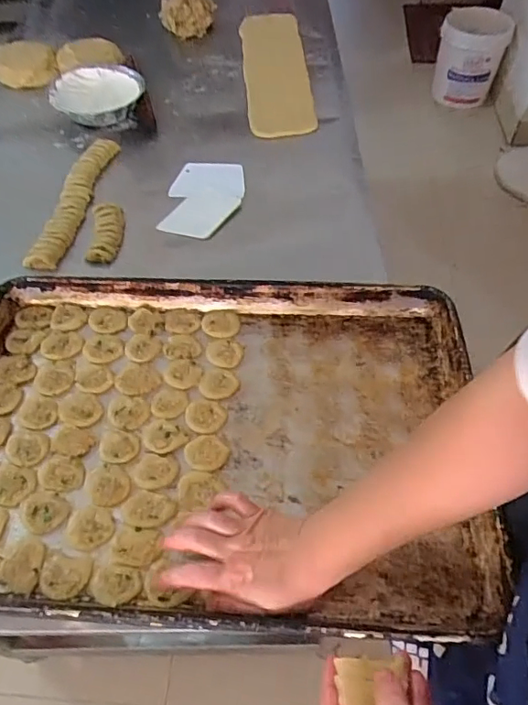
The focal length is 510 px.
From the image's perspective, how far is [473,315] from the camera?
5.511 ft

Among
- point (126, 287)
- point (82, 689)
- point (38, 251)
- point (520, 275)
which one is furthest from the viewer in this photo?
point (520, 275)

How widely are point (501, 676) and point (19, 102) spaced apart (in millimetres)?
1065

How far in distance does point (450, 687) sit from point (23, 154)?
963mm

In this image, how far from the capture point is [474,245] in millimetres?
1713

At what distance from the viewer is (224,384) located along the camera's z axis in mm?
611

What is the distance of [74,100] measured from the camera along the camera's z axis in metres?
0.876

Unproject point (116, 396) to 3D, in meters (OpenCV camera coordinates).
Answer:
(-0.174, 0.052, 0.600)

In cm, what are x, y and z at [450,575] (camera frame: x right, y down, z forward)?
(17.6, 21.1, 48.6)

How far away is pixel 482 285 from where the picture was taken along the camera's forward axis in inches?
66.60

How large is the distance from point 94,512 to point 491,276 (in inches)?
61.36

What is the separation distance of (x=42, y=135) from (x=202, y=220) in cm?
34.3

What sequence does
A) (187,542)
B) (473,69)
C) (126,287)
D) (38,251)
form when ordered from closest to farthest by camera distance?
(187,542), (126,287), (38,251), (473,69)

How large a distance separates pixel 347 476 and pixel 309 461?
1.68 inches

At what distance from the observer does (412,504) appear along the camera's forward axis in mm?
392

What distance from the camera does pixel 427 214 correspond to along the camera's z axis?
170.3 centimetres

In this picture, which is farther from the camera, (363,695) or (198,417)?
(198,417)

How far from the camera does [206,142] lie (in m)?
0.906

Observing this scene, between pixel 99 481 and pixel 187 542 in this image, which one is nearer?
pixel 187 542

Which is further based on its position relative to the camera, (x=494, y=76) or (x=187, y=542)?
(x=494, y=76)

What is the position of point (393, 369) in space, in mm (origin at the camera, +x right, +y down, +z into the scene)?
(157, 21, 624)

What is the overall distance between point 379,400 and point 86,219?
518 millimetres

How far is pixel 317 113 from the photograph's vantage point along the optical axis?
92.2cm
